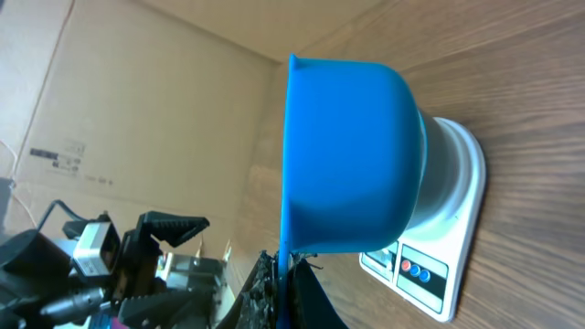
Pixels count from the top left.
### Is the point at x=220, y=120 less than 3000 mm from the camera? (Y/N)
Y

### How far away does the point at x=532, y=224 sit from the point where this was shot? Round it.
Roughly 27 cm

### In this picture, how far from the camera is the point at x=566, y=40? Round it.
Roughly 28 cm

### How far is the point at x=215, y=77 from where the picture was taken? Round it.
Roughly 99 cm

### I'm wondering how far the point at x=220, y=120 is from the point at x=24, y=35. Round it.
Roughly 56 cm

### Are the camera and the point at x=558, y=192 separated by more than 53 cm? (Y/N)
N

